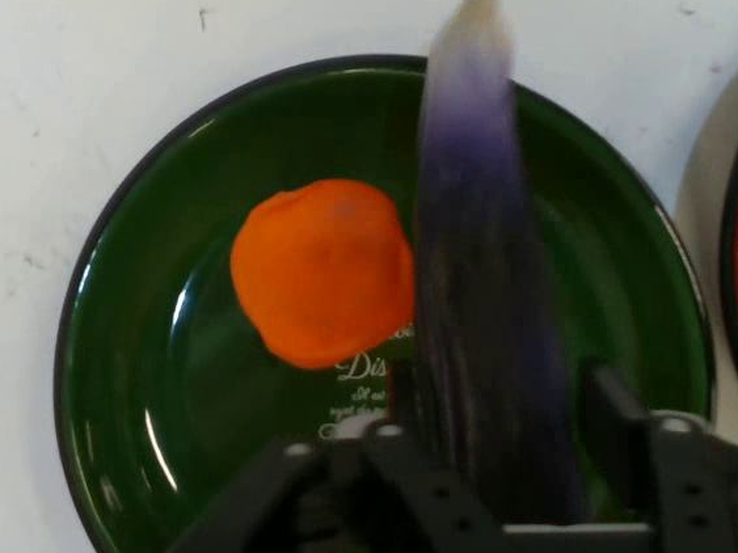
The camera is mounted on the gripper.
Give me the depth of the green plate @ x=131, y=381.
[A] 0.300 meters
[B] 0.471 meters
[A] 0.300 meters
What's the depth of the orange fruit @ x=323, y=271 in this frame?
[A] 0.404 meters
[B] 0.637 meters
[C] 0.256 meters
[D] 1.006 meters
[C] 0.256 meters
How far apart, point to point, are the green plate @ x=131, y=381 and the orange fruit @ x=323, y=271?
[A] 0.096 meters
[B] 0.047 meters
[C] 0.011 meters
[D] 0.023 meters
[A] 0.096 meters
